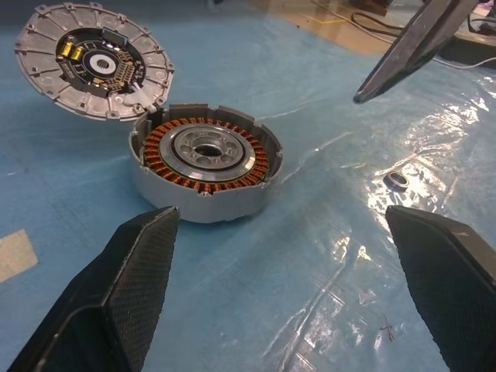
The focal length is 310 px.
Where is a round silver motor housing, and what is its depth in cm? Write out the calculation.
Location: (226, 204)
Opposite edges: (131, 163), (281, 163)
Apparent span = 281 - 131 = 150 px
Real span ≈ 8.7 cm
Depth = focal length × real span / apparent span = 310 × 8.7 / 150 = 18.0 cm
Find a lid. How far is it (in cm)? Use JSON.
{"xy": [87, 57], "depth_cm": 19.3}
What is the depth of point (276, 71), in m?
0.406
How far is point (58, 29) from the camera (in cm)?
18.5
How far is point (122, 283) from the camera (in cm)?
6.4
